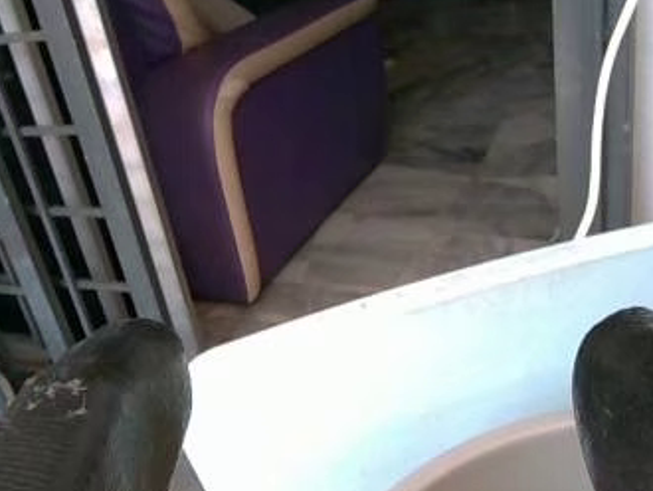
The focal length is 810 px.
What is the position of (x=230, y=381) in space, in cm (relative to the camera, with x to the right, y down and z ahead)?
(-5.6, 7.9, 45.9)

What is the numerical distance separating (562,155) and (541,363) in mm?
453

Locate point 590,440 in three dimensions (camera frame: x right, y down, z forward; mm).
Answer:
(33, 24, 98)

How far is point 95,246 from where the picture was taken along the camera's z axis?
52.35 inches

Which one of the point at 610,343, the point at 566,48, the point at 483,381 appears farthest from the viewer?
the point at 566,48

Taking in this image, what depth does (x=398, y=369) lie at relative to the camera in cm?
48.1

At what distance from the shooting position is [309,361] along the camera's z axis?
1.534 ft

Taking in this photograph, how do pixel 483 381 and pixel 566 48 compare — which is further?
pixel 566 48

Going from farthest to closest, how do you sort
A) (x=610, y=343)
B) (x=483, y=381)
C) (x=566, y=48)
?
(x=566, y=48) > (x=483, y=381) > (x=610, y=343)

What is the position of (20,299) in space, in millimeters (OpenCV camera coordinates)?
(-535, 96, 1401)

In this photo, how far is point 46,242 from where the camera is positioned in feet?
4.45

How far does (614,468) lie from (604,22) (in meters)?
0.81

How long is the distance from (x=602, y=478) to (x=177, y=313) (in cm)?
140.9

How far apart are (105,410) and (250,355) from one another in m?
0.39

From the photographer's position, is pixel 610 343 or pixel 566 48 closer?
pixel 610 343

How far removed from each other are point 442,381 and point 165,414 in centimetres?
41.1

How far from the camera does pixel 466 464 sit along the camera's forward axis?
0.45m

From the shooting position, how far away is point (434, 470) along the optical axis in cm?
44.5

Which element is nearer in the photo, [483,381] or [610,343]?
[610,343]

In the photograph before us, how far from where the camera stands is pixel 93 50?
4.033 ft

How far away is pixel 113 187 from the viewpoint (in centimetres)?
124.5

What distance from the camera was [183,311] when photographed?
4.812ft

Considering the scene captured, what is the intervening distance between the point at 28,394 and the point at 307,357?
39.6 cm
